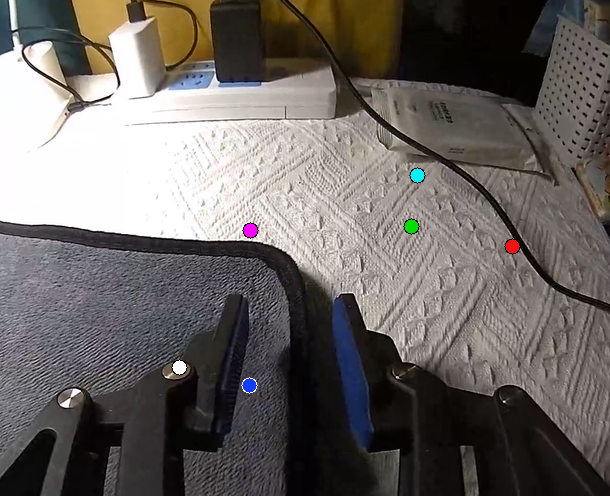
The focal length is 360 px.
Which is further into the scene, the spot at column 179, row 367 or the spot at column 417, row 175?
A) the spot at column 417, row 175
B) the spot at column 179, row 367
A
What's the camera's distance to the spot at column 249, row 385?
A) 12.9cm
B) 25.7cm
A
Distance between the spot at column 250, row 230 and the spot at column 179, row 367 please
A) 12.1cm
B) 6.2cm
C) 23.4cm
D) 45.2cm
A
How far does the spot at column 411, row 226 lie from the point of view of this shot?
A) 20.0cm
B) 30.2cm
A
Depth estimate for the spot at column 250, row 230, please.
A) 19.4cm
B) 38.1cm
A
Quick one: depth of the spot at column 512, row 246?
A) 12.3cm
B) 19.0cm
B
